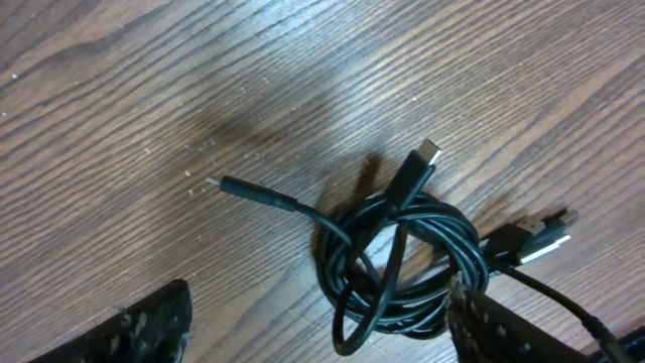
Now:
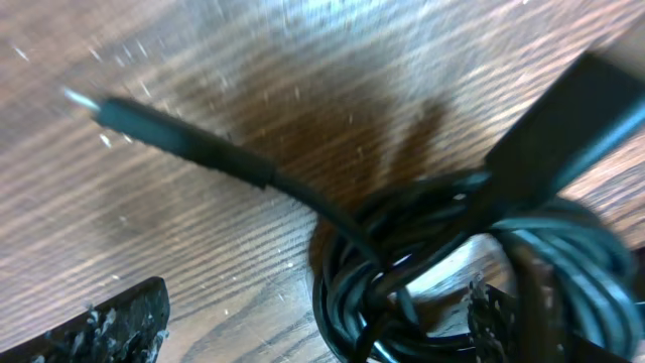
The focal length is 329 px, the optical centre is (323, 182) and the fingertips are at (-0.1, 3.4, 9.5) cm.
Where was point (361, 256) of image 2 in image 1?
[341, 242]
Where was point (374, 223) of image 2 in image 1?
[346, 225]
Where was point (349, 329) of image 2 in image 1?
[338, 286]
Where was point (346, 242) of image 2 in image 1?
[332, 237]
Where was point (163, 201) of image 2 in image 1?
[224, 224]
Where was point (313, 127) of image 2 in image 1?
[309, 174]
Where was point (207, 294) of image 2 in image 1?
[250, 280]
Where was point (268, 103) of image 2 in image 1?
[283, 163]
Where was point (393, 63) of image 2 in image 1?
[348, 137]
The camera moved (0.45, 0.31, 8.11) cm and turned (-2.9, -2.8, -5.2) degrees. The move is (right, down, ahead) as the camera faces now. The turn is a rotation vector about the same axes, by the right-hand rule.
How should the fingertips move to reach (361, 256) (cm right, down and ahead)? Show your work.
Match in image 1: (341, 242)
Lens distortion: small
With the camera's turn undone = (341, 242) rotated by (2.9, 2.8, 5.2) degrees = (352, 227)
Shift in y = 227 - 256 = -29 px
Pixels from centre = 227 - 182 = 45 px
Depth = (focal length × move down - pixels from centre × move ahead) / shift = (329 × 0.31 - 45 × 8.11) / (-29) = (101.99 - 364.95) / (-29) = -262.96 / (-29) = 9.1 cm
Right of the camera = (x - centre x) × depth / focal length = (361 - 323) × 9.1 / 329 = 1.1 cm
Down from the camera = (y - centre y) × depth / focal length = (256 - 182) × 9.1 / 329 = 2.0 cm
Offset = (right, down, depth) - fingertips = (1.1, 2.0, 9.1) - (-0.1, 3.4, 9.5) = (1.2, -1.4, -0.4) cm
Would the fingertips close on that exact spot? maybe
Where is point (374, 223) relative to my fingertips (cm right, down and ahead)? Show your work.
Match in image 1: (346, 225)
Lens distortion: small
With the camera's turn undone = (346, 225) rotated by (2.9, 2.8, 5.2) degrees = (359, 211)
Shift in x = 359 - 374 = -15 px
Pixels from centre = 359 - 323 = 36 px
Depth = (focal length × move right - pixels from centre × move ahead) / shift = (329 × 0.45 - 36 × 8.11) / (-15) = (148.05 - 291.96) / (-15) = -143.91 / (-15) = 9.6 cm
Right of the camera = (x - centre x) × depth / focal length = (374 - 323) × 9.6 / 329 = 1.5 cm
Down from the camera = (y - centre y) × depth / focal length = (223 - 182) × 9.6 / 329 = 1.2 cm
Offset = (right, down, depth) - fingertips = (1.5, 1.2, 9.6) - (-0.1, 3.4, 9.5) = (1.6, -2.2, 0.1) cm
Would the fingertips close on that exact spot? no
